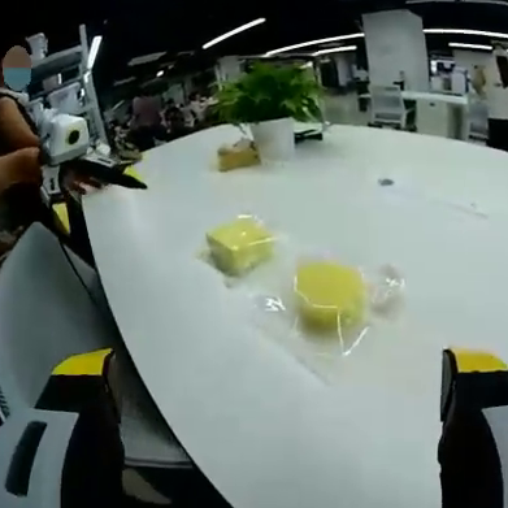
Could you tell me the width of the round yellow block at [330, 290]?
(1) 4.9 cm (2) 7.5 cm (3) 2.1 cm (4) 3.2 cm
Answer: (2)
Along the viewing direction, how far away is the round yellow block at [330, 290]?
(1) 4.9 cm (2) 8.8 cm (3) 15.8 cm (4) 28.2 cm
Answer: (4)
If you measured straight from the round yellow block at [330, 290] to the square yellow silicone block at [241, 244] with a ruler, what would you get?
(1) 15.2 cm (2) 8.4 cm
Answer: (1)
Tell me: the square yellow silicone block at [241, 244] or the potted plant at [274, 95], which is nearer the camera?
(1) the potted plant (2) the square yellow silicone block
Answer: (2)
